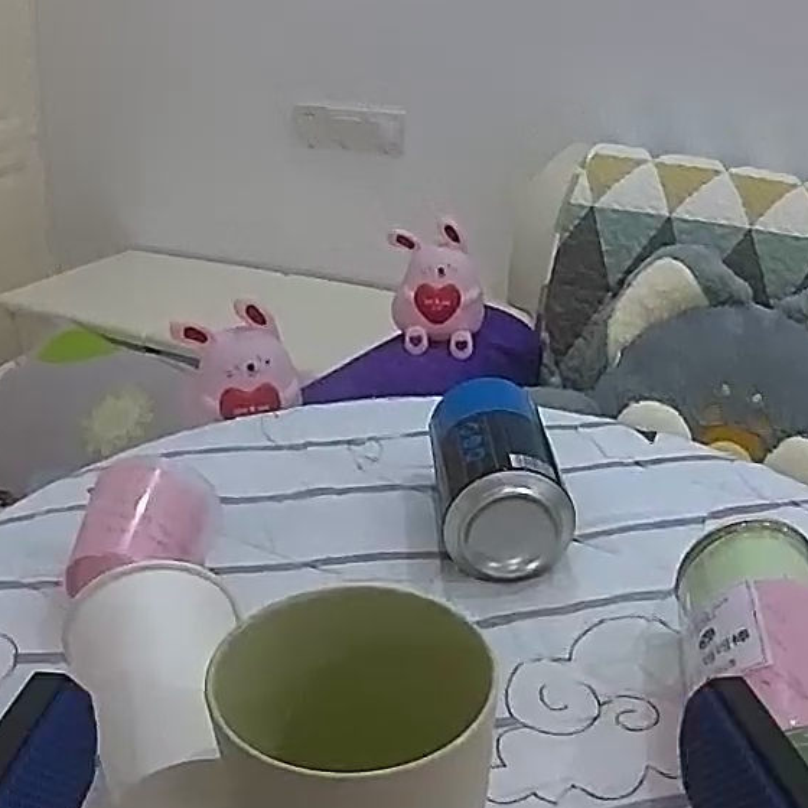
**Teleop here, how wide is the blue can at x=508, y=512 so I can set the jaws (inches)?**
Around 2.4 in, I'd say.

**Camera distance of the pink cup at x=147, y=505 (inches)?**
About 15.7 in.

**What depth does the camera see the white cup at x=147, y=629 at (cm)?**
30.6 cm from the camera.

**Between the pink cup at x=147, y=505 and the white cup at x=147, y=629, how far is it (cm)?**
Straight line: 10.4 cm.

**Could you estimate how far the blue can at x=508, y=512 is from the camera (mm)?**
420 mm or so.

